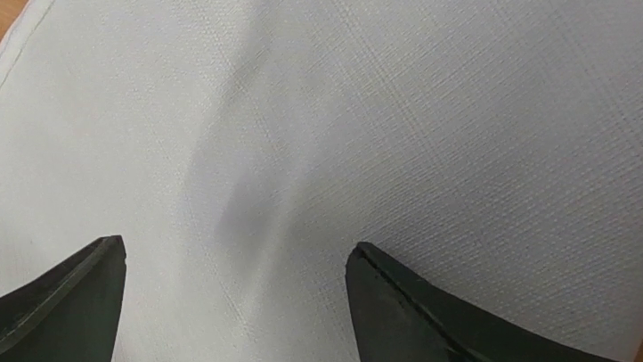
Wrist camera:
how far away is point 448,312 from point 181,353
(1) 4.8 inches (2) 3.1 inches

1

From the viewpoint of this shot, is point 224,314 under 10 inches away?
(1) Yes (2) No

1

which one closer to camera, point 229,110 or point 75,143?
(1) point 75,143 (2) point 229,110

2

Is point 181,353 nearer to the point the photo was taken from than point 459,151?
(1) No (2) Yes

1

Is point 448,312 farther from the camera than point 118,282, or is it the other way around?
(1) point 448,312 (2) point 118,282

2

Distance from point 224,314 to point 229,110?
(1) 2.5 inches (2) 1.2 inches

1

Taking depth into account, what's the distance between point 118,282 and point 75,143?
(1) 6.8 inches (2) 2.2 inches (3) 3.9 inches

3

